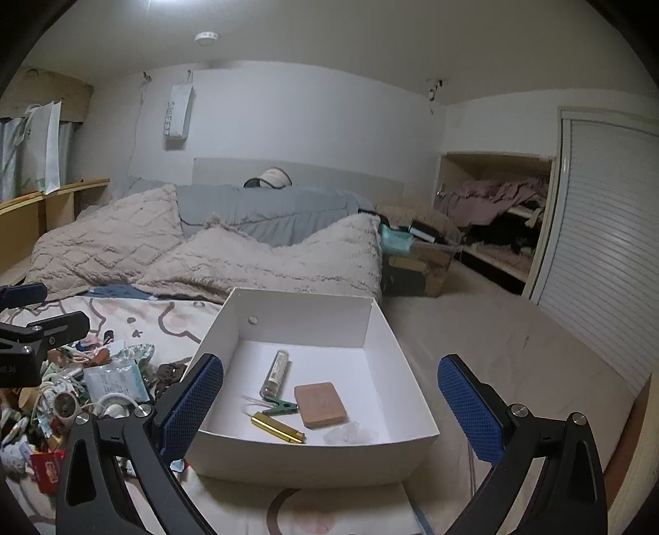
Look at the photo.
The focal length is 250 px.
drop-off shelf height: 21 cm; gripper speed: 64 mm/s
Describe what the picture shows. A black two-fingered gripper with blue pads reaches toward an open white box holding a few small items, with a pile of odds and ends to the left and pillows behind.
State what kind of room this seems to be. It seems to be a bedroom with white walls.
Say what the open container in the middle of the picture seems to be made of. It seems to be made of white cardboard.
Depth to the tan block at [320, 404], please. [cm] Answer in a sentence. The distance between the camera and the tan block at [320, 404] comes out to 34.1 centimeters.
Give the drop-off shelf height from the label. The drop-off shelf height is 21 cm.
